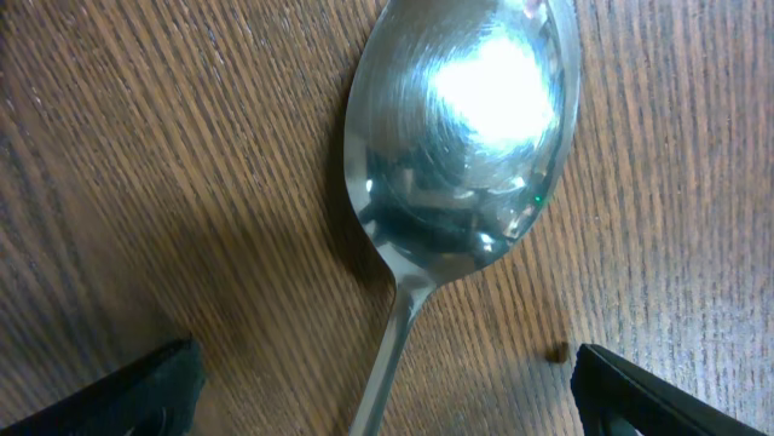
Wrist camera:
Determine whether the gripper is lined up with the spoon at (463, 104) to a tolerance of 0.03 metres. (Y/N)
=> N
